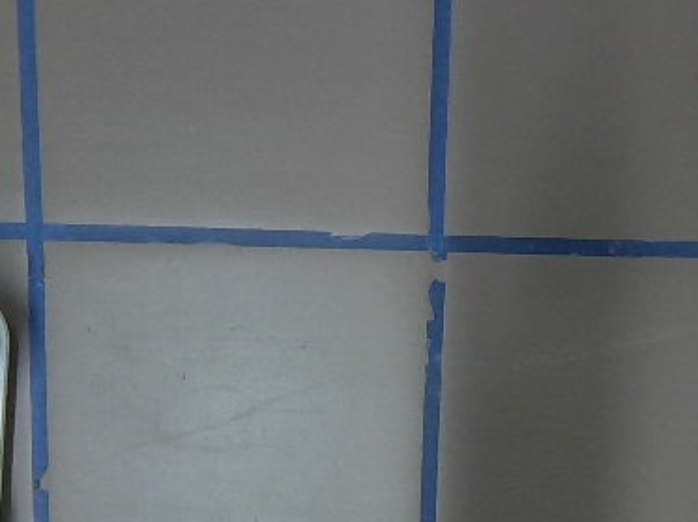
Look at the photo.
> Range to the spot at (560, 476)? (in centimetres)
52.3 centimetres, roughly.
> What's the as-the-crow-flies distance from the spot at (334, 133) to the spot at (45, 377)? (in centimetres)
Roughly 23.0 centimetres in a straight line.
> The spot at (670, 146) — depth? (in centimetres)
Roughly 50.9 centimetres from the viewpoint.
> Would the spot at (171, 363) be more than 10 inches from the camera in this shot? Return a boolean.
true
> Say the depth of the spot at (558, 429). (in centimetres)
Approximately 52.2 centimetres.
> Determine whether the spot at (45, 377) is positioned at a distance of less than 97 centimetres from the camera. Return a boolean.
true
